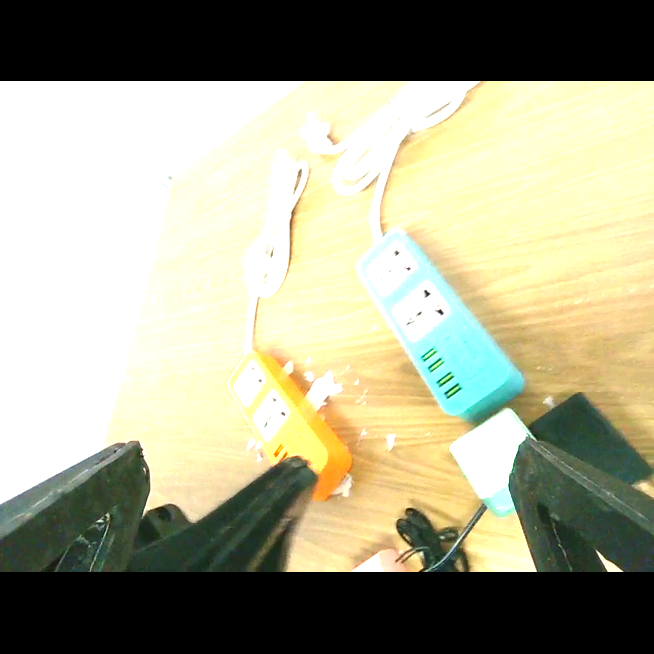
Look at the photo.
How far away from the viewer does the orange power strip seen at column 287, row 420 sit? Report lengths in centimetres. Roughly 34.3 cm
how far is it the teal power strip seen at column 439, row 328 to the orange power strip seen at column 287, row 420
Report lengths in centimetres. Roughly 15.2 cm
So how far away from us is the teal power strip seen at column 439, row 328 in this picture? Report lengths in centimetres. Roughly 27.6 cm
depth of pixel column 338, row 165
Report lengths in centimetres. Roughly 40.3 cm
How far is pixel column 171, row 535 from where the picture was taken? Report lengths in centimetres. Roughly 12.7 cm
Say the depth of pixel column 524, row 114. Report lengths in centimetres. Roughly 31.7 cm
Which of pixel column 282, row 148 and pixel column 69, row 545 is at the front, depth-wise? Pixel column 69, row 545
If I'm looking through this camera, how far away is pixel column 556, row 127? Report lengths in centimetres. Roughly 29.6 cm
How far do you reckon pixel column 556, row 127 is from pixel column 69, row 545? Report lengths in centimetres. Roughly 36.6 cm
